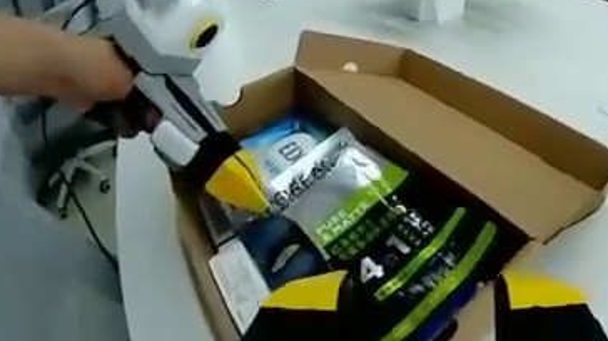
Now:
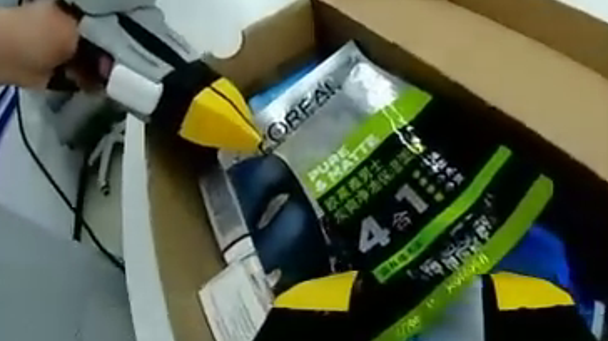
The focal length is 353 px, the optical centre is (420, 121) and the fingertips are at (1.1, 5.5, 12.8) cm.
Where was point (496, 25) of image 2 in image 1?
[434, 100]
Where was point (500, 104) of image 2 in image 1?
[435, 164]
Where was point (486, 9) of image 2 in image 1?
[428, 87]
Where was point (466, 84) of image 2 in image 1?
[410, 147]
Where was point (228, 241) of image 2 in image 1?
[221, 240]
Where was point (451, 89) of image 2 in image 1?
[401, 152]
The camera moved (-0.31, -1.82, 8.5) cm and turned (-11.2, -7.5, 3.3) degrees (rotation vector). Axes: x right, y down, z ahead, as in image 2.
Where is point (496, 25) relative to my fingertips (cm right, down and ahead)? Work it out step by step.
In image 1: (434, 100)
Lens distortion: too large to triangulate
Depth by eye ≈ 29.6 cm
Right of the camera ≈ 6.7 cm
Down from the camera ≈ -8.4 cm
Offset = (right, down, depth) - fingertips = (6.7, -8.4, 29.6) - (1.1, 5.5, 12.8) = (5.6, -13.9, 16.8) cm
If I closed now, would that point be between the fingertips? no
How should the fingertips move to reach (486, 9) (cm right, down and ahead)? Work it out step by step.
In image 1: (428, 87)
Lens distortion: too large to triangulate
Depth by eye ≈ 31.3 cm
Right of the camera ≈ 6.2 cm
Down from the camera ≈ -10.5 cm
Offset = (right, down, depth) - fingertips = (6.2, -10.5, 31.3) - (1.1, 5.5, 12.8) = (5.1, -16.0, 18.5) cm
If I closed now, would that point be between the fingertips? no
